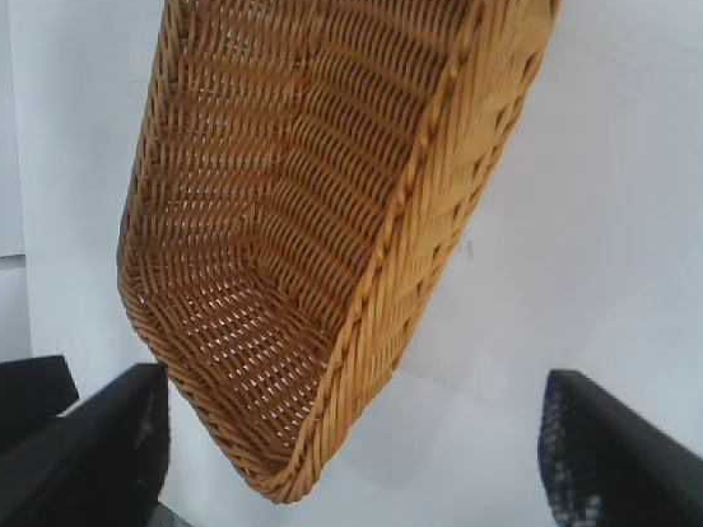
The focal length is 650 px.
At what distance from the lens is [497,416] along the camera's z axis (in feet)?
1.000

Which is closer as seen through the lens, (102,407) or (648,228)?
(102,407)

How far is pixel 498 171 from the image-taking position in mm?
289

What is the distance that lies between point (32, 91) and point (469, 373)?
505 millimetres

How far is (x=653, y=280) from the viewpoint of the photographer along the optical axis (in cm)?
25.3

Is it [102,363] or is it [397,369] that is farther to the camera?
[102,363]

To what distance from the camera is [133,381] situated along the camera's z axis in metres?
0.108

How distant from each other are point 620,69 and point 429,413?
0.181 metres

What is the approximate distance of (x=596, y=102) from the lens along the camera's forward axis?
10.23 inches

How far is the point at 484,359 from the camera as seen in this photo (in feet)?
1.005

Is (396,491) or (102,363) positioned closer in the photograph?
(396,491)

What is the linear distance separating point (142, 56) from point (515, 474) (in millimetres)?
382

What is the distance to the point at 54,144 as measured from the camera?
0.583 meters

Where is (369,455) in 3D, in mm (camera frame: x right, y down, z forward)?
(10, 104, 360)

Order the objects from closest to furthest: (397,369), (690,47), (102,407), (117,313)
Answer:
(102,407) → (690,47) → (397,369) → (117,313)

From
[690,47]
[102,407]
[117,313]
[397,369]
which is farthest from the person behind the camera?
[117,313]

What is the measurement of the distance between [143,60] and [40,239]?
0.761 feet

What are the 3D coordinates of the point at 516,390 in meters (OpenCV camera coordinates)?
(0.074, 0.057, 0.297)

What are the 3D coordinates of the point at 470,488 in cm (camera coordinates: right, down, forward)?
(5.7, 10.7, 31.7)

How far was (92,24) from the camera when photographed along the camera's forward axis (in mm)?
525

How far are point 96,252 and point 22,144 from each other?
0.170 m

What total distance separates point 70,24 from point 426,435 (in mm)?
453

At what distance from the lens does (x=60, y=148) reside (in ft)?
1.891
